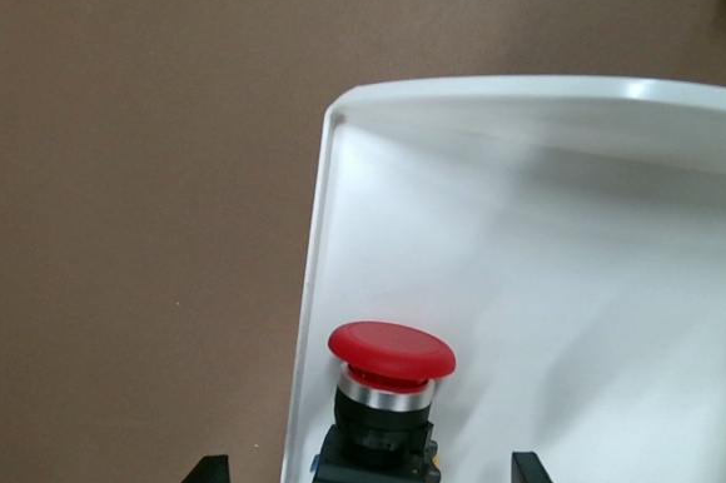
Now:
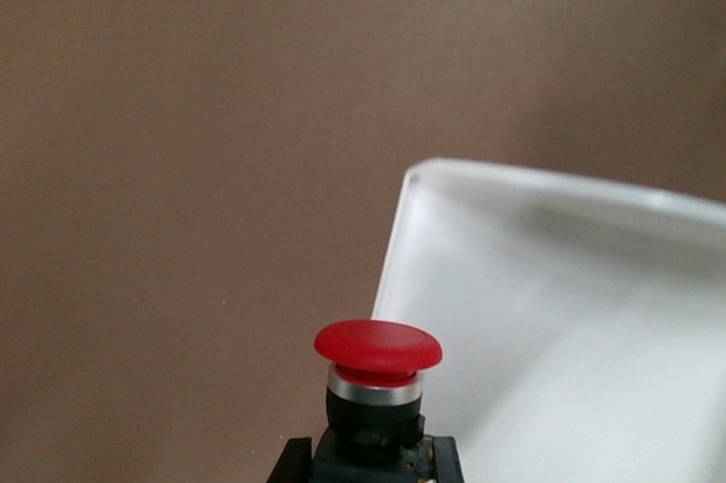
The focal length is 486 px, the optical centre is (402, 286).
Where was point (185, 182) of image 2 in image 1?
[121, 174]
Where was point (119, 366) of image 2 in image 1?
[71, 384]
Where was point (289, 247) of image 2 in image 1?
[242, 235]
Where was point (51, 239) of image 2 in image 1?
out of view
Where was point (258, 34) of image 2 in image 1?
[182, 1]
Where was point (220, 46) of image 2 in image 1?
[142, 19]
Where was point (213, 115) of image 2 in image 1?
[143, 98]
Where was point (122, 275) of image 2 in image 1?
[63, 285]
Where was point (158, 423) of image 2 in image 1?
[121, 443]
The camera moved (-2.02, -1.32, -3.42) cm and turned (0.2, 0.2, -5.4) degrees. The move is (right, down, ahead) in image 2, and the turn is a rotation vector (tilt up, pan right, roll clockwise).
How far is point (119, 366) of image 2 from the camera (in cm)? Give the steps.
Same point in image 1: (71, 384)
Lens distortion: small
Without the rotation = (71, 384) rotated by (-0.2, -0.2, 5.4) degrees = (60, 354)
Disparity in x = 60 - 119 = -59 px
Pixels from centre = 60 - 402 = -342 px
Depth = (focal length × move right - pixels from centre × move ahead) / disparity = (486 × (-2.02) - (-342) × (-3.42)) / (-59) = (-981.72 - 1169.64) / (-59) = -2151.36 / (-59) = 36.5 cm
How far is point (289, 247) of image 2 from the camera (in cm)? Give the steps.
Same point in image 1: (242, 235)
Lens distortion: small
Without the rotation = (242, 235) rotated by (-0.2, -0.2, 5.4) degrees = (246, 222)
Disparity in x = 246 - 289 = -43 px
Pixels from centre = 246 - 402 = -156 px
Depth = (focal length × move right - pixels from centre × move ahead) / disparity = (486 × (-2.02) - (-156) × (-3.42)) / (-43) = (-981.72 - 533.52) / (-43) = -1515.24 / (-43) = 35.2 cm
